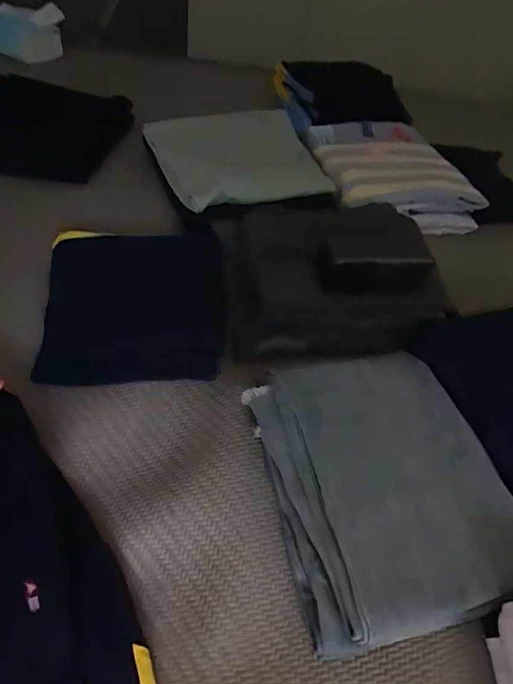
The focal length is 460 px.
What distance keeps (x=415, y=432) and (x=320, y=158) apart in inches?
23.58

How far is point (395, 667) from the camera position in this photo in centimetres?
37.8

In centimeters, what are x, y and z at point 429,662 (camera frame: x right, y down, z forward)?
(14.2, 26.5, 38.3)

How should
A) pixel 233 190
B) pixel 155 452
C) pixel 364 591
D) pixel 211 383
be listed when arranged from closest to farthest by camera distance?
pixel 364 591 → pixel 155 452 → pixel 211 383 → pixel 233 190

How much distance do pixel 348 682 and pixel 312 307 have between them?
0.36m

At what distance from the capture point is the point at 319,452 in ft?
1.50

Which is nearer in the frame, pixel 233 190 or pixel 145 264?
pixel 145 264

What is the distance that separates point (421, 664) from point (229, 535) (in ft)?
0.61

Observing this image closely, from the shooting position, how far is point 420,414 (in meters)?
0.48

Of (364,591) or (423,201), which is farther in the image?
(423,201)

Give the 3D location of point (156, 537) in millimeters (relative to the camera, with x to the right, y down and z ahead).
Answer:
(-91, 177, 420)

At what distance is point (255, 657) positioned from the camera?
0.37 m

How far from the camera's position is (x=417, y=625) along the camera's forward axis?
1.235 ft

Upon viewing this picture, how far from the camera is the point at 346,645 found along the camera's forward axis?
362 mm

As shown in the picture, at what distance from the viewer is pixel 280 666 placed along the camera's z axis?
1.213 ft

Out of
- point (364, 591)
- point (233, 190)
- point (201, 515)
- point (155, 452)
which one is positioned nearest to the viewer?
point (364, 591)

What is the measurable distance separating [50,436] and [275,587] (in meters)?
0.26

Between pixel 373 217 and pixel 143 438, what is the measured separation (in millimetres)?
442

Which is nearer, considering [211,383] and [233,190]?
[211,383]

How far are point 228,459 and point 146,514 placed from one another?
9.3 cm

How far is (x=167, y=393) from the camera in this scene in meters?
0.52

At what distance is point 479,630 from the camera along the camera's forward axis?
402 millimetres

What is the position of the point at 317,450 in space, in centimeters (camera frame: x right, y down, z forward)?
(6.0, 10.7, 45.9)
